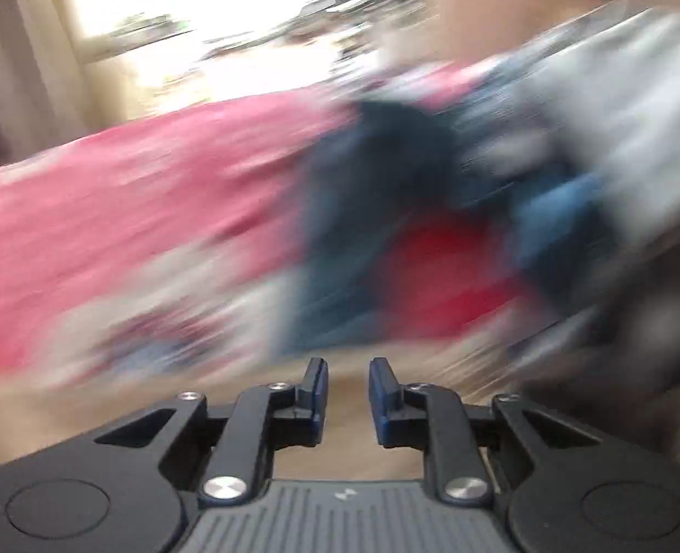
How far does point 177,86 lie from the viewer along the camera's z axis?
220.8 centimetres

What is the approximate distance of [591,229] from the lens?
0.18m

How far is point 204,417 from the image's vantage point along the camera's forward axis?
8.2 centimetres

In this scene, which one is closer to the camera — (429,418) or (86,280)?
(429,418)

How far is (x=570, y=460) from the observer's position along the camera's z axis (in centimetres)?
5.8

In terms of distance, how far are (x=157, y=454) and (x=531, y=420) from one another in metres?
0.07

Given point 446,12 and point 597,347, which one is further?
point 446,12

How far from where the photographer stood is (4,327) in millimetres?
279

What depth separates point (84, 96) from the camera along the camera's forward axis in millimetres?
1473

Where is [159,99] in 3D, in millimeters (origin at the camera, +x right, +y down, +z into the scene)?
(-1068, -1039, 2088)

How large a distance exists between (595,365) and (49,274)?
1.416 ft

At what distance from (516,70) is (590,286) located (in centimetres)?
21.3

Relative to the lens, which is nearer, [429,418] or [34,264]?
[429,418]

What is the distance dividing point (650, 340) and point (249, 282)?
0.825ft

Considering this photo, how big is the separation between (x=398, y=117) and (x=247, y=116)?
242 millimetres

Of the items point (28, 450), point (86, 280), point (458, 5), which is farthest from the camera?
point (458, 5)

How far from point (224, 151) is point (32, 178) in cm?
34.5

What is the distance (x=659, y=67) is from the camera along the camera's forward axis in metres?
0.16

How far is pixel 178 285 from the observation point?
0.29 meters

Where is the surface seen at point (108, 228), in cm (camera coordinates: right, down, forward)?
(-22.9, -4.7, 35.7)

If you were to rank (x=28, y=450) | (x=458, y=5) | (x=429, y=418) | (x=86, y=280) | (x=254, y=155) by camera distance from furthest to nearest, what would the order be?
(x=458, y=5)
(x=254, y=155)
(x=86, y=280)
(x=28, y=450)
(x=429, y=418)

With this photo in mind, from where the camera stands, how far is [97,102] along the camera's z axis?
157.2 centimetres

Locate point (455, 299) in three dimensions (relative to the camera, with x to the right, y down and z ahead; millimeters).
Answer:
(73, 15, 252)
